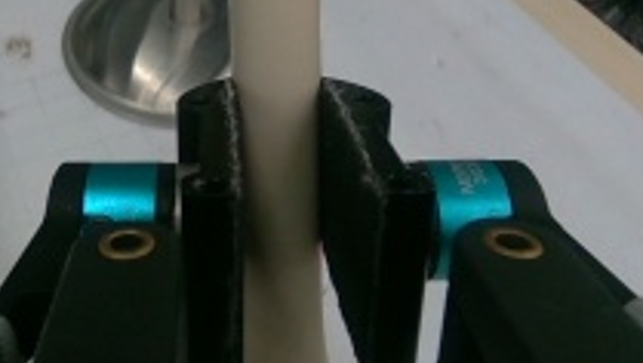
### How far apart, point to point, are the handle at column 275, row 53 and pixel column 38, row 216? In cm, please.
I'd say 25.3 cm.

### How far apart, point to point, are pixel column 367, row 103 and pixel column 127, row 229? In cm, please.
I'd say 4.2 cm.

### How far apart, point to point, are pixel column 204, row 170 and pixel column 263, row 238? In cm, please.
I'd say 3.0 cm.

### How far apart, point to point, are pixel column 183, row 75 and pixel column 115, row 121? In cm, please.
I'd say 5.0 cm.

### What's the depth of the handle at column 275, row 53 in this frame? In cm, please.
Around 9.6 cm.

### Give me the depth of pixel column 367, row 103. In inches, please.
Pixel column 367, row 103 sits about 3.8 in away.

